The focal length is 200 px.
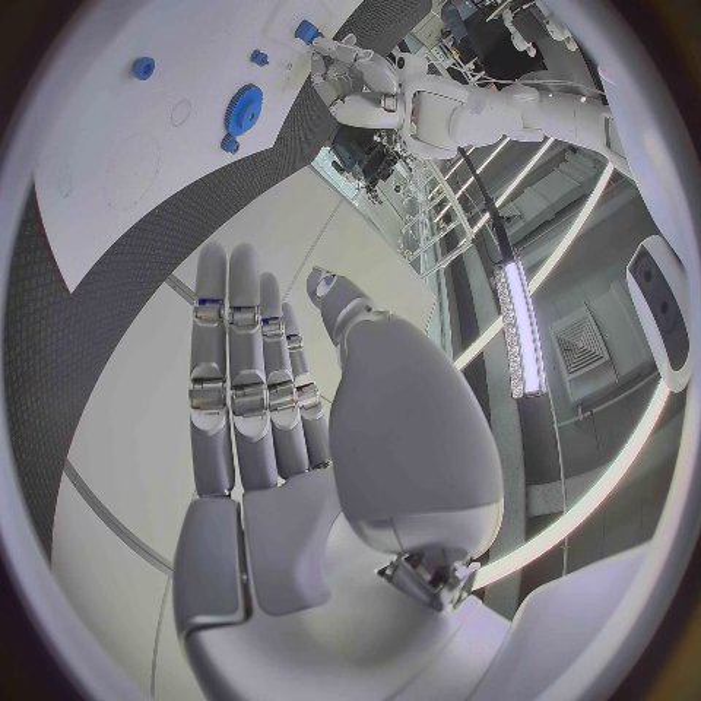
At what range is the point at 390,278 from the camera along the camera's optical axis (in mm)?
1138

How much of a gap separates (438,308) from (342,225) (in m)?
1.710

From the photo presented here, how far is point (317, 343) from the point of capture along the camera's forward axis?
1.020m

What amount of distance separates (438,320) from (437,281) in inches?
17.24

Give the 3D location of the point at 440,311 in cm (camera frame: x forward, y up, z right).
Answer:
(220.2, 37.0, 116.3)

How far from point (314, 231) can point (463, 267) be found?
90.44 inches

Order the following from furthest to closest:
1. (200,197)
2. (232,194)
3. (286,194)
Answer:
1. (286,194)
2. (232,194)
3. (200,197)

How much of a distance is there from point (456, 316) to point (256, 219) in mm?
2259

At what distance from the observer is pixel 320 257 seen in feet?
3.221

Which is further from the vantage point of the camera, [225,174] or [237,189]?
[237,189]

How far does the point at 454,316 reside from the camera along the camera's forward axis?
216.3 cm

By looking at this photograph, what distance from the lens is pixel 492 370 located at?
1.748 meters

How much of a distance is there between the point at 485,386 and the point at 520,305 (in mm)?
1721

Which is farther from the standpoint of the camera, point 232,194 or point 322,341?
point 322,341

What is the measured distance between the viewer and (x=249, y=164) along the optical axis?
0.889 feet

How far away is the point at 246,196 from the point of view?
351 mm

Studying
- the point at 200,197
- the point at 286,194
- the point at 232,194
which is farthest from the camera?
the point at 286,194

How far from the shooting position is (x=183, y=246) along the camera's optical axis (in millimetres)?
239

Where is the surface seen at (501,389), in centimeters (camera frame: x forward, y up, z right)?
(160.1, -31.6, 158.9)

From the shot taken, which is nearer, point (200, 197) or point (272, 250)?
point (200, 197)

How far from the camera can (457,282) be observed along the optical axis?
235.3 centimetres

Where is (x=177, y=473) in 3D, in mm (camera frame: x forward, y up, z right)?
(610, -431, -723)

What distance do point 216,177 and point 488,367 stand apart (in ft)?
7.899
